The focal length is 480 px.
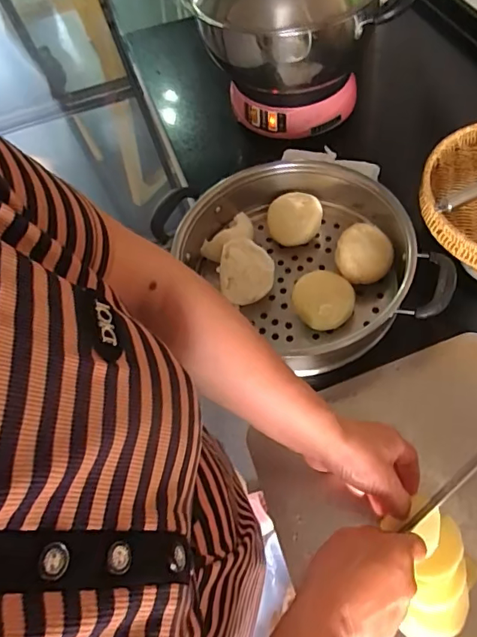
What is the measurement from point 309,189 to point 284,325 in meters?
0.19

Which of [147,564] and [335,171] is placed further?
[335,171]

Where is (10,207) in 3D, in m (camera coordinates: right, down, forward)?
(-0.097, -0.050, 0.223)

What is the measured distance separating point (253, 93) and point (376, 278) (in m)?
0.33

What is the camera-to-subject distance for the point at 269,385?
0.38m

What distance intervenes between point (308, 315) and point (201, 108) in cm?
74.2

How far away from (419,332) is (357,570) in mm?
381

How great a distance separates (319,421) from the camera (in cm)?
38.4

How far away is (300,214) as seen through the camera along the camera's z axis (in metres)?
0.60

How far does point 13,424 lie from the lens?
0.19 meters

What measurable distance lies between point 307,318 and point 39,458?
38.7 centimetres

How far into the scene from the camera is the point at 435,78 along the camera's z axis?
928mm

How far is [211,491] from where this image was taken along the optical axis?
36.4cm

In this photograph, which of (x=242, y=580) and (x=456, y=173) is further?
(x=456, y=173)

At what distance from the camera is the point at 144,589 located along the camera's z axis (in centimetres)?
21.7

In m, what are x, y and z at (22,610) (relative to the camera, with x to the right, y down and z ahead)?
(-0.070, 0.098, 0.182)

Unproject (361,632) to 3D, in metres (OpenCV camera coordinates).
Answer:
(0.088, 0.212, 0.332)

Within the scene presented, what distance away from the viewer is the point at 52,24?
2105 mm

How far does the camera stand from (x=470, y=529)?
43.8 centimetres

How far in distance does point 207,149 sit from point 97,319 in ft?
3.32

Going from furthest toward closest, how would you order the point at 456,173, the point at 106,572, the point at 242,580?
the point at 456,173
the point at 242,580
the point at 106,572

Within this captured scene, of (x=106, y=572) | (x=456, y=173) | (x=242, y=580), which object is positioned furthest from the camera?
(x=456, y=173)
